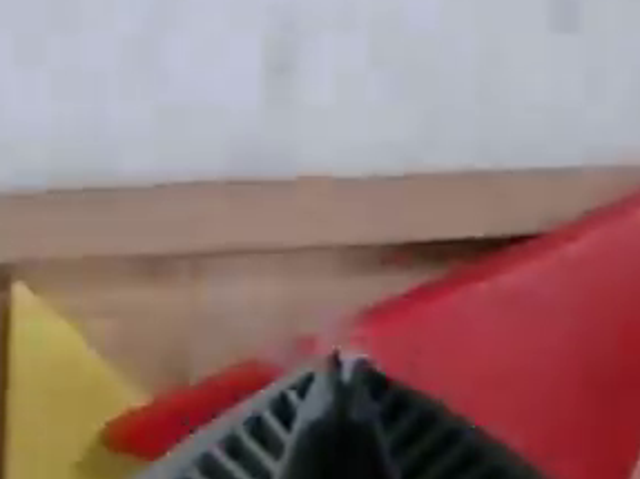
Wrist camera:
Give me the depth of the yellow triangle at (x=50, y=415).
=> About 6 inches
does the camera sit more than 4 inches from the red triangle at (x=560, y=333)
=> Yes
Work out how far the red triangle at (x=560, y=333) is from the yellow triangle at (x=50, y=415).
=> About 3 inches
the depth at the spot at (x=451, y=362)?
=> About 5 inches
